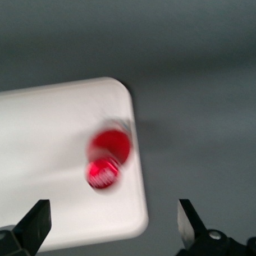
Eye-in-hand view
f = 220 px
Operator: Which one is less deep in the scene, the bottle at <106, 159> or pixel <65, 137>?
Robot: the bottle at <106, 159>
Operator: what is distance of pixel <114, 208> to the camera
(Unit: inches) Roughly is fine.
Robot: 14 in
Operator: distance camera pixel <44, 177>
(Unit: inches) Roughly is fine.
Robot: 14 in
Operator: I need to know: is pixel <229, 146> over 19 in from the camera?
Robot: no
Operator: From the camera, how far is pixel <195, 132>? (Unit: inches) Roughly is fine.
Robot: 14 in
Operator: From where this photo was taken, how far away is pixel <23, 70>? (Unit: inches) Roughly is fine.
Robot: 13 in
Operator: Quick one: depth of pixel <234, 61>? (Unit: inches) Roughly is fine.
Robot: 13 in
